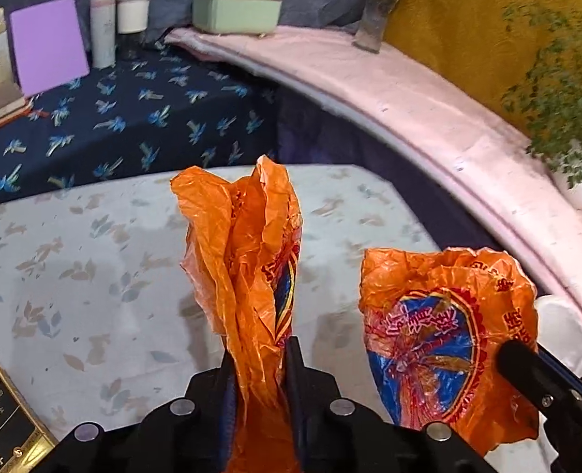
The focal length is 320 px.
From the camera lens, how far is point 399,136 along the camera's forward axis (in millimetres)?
440

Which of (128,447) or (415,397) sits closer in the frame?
(128,447)

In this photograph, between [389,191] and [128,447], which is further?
[389,191]

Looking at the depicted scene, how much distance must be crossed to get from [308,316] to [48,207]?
0.270 meters

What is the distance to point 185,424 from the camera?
6.6cm

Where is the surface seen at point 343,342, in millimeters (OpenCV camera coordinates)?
(40, 79, 228)

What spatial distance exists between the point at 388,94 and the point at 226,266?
599 mm

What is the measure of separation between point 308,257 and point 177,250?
11.2cm

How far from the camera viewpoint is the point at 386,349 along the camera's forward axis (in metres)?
0.129

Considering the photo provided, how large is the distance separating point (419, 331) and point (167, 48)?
87.3cm

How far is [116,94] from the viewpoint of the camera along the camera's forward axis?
1.614 feet

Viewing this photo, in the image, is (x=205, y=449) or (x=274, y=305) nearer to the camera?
(x=205, y=449)

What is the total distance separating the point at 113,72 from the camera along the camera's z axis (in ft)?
1.867

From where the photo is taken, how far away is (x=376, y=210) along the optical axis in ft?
1.149

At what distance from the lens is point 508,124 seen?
807 mm

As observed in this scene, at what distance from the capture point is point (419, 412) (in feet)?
0.379

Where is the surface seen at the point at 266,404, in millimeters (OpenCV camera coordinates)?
(-7, 54, 93)
